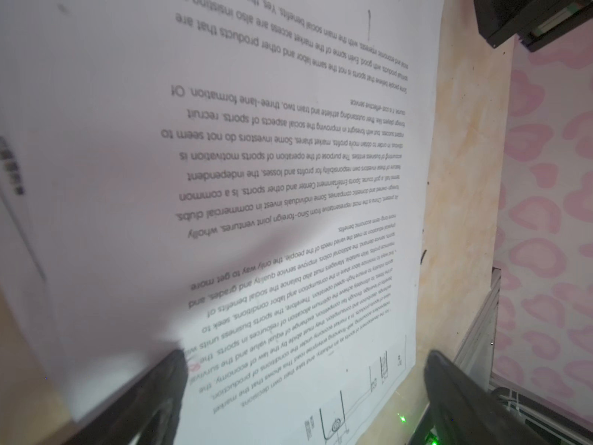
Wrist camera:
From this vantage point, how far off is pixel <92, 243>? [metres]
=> 0.075 m.
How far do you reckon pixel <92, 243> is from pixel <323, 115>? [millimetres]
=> 99 mm.
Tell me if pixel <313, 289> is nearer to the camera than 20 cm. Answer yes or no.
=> Yes.
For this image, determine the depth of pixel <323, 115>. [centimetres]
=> 11.7 cm.
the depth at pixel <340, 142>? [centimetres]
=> 12.6 cm.
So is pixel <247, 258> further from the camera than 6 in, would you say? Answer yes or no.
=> No.
